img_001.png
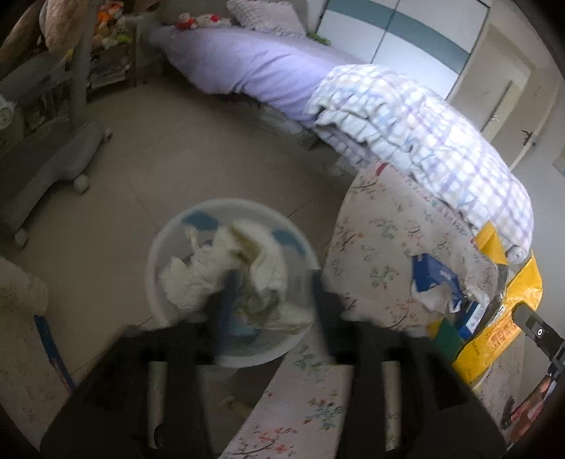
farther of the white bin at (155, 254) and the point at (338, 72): the point at (338, 72)
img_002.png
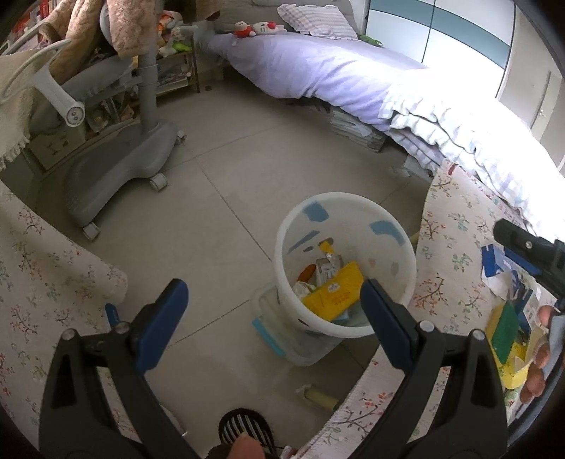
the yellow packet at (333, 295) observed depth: 32.1cm
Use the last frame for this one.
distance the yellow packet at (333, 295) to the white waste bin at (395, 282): 10.3cm
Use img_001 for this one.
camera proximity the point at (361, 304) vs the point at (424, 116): the point at (361, 304)
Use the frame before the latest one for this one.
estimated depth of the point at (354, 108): 40.3cm
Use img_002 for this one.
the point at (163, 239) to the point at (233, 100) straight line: 95.4cm
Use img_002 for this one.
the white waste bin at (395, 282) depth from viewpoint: 25.4cm
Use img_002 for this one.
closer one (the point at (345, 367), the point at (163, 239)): the point at (345, 367)
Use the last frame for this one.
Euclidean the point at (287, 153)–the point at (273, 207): 28.4cm
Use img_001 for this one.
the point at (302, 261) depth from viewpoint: 25.3cm
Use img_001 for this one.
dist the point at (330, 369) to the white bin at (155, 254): 20.4cm
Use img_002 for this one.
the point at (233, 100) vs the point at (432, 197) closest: the point at (432, 197)
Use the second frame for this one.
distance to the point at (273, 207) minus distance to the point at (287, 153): -16.1cm
